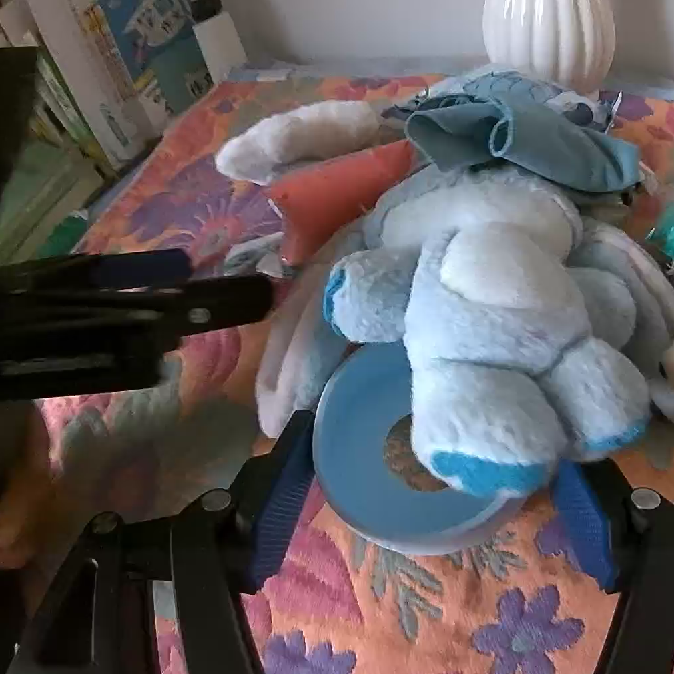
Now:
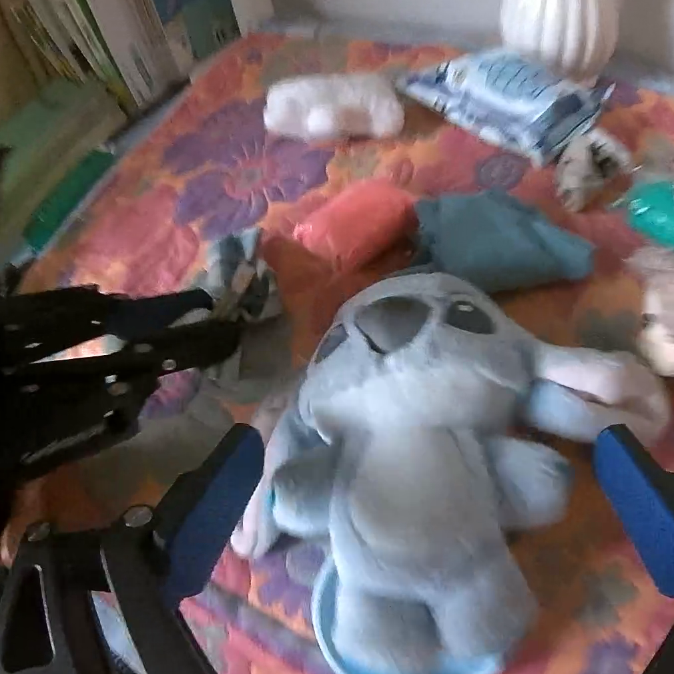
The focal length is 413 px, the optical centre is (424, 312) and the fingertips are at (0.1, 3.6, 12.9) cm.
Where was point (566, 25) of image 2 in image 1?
[559, 31]
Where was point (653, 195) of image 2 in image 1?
out of view
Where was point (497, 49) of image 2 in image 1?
[485, 67]
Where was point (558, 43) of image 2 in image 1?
[553, 51]
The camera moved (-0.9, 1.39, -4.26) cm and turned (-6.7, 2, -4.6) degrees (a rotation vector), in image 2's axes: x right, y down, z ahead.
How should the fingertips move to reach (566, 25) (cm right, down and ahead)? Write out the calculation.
Match in image 1: (559, 31)
Lens distortion: too large to triangulate
Depth ≈ 22.1 cm
Right of the camera ≈ 9.8 cm
Down from the camera ≈ -19.7 cm
From the fingertips = (right, down, depth) - fingertips = (9.8, -19.7, 22.1) - (0.1, 3.6, 12.9) = (9.7, -23.3, 9.2) cm
If I closed now, would that point be between the fingertips? no
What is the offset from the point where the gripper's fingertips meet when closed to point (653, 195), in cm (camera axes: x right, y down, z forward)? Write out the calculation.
Match in image 1: out of view, so can't triangulate
Depth ≈ 17.7 cm
Right of the camera ≈ 11.4 cm
Down from the camera ≈ -5.8 cm
From the fingertips = (right, down, depth) - fingertips = (11.4, -5.8, 17.7) - (0.1, 3.6, 12.9) = (11.3, -9.4, 4.8) cm
If I closed now, would that point be between the fingertips? no
